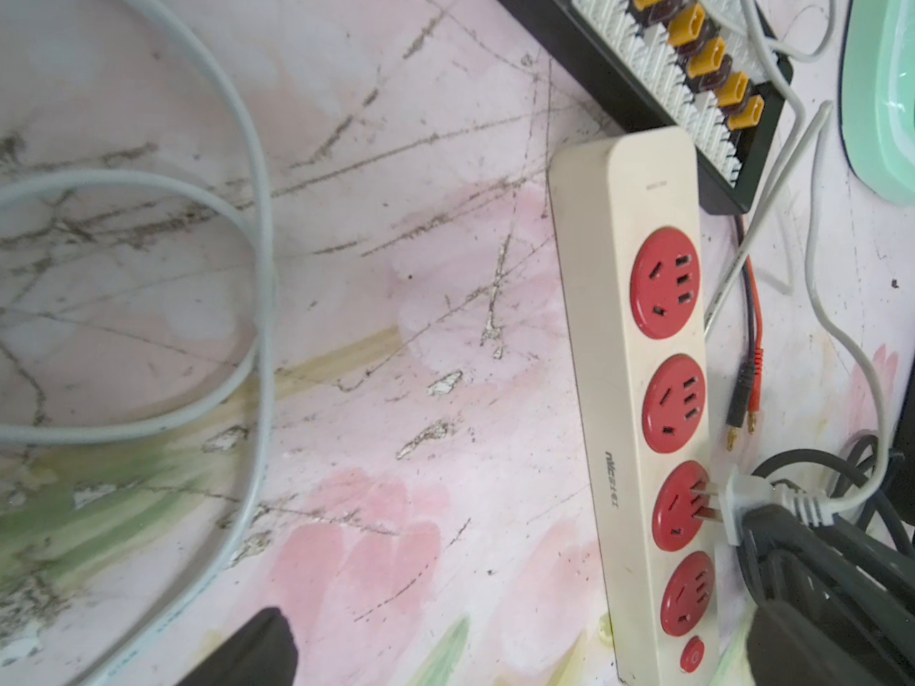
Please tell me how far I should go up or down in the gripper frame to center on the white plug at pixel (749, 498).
Shift 4.3 centimetres down.
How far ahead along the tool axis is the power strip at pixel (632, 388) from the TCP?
Still 8.9 centimetres.
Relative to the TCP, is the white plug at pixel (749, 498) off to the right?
Yes.
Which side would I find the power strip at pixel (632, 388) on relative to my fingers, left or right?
Right!
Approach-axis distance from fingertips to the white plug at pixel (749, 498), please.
Around 8.4 centimetres forward.
